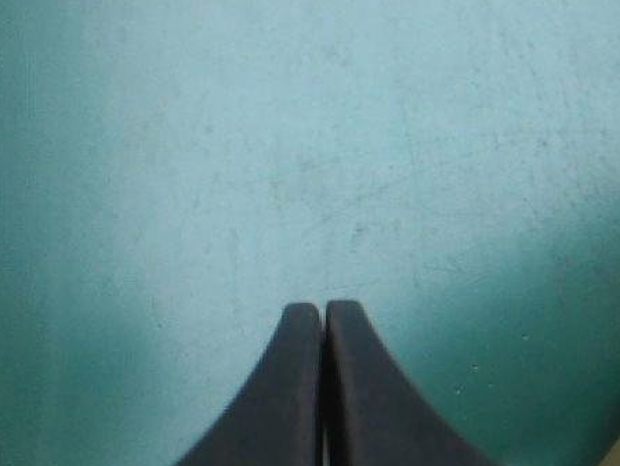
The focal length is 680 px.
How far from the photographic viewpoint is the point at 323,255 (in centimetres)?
29.7

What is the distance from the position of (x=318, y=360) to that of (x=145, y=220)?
19.1cm

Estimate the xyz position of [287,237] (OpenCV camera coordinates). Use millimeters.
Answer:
(-9, 2, 293)

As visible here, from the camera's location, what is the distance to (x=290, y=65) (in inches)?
12.01

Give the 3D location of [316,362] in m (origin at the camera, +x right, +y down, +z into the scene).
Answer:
(0.001, 0.018, 0.097)

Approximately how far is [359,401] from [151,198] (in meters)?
0.21

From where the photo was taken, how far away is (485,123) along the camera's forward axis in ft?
1.09

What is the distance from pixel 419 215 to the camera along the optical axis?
31.5 centimetres

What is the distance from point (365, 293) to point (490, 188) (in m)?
0.08

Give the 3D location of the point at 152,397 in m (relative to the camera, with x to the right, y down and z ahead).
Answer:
(-0.059, 0.062, 0.267)

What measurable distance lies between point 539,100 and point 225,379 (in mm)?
208

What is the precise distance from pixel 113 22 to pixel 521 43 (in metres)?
0.20

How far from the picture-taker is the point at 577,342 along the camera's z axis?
33.1cm

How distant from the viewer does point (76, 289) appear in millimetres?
263

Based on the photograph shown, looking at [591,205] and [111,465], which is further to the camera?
[591,205]

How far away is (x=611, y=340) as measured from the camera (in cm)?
33.8

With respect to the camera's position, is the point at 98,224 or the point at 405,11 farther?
the point at 405,11

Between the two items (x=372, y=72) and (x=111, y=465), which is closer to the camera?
(x=111, y=465)

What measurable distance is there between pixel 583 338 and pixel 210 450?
0.29 metres

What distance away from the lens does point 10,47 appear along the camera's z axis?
0.27m

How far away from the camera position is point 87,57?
10.89 inches
